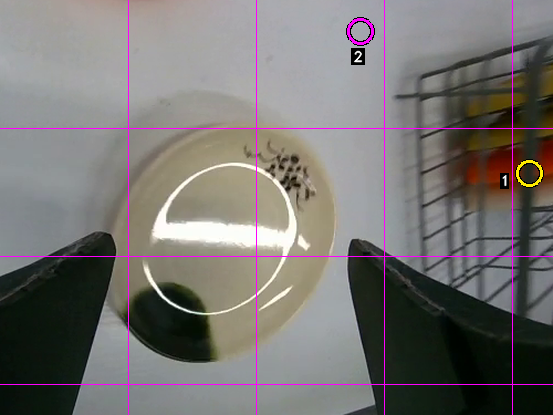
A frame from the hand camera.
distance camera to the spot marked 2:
31.9 cm
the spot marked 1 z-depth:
27.8 cm
